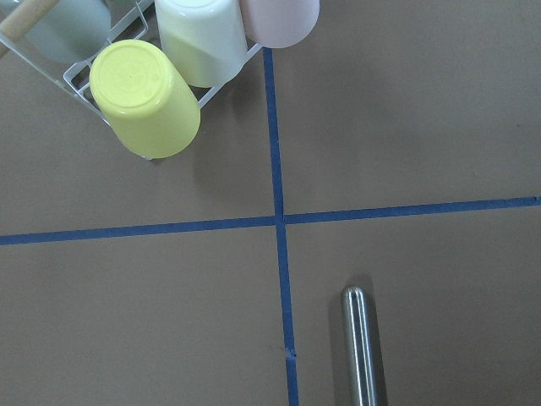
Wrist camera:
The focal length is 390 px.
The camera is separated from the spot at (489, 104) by 41.5 centimeters.
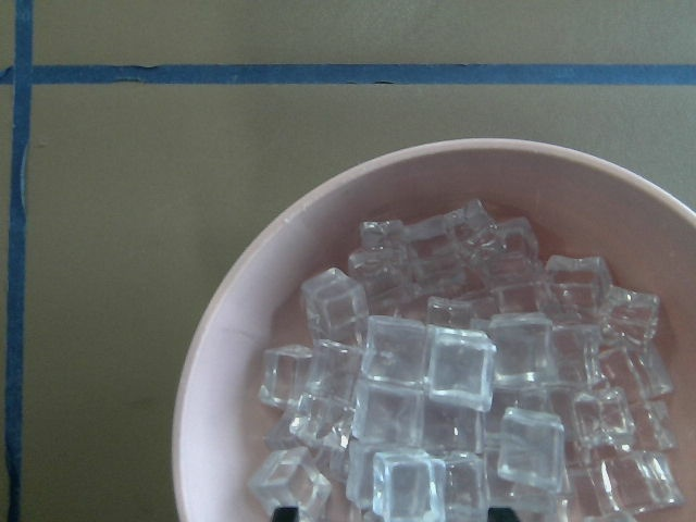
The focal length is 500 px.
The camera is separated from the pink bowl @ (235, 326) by 18.3 centimeters.
